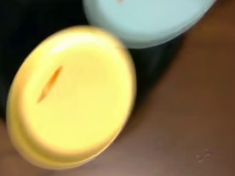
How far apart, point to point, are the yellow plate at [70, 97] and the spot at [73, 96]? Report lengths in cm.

0.4 cm

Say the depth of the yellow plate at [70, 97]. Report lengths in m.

0.381 m

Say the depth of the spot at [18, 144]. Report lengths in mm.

366 mm

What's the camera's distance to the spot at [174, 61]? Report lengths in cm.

35.2 cm

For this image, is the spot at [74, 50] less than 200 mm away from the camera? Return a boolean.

false

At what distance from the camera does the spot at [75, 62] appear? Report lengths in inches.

15.2 in

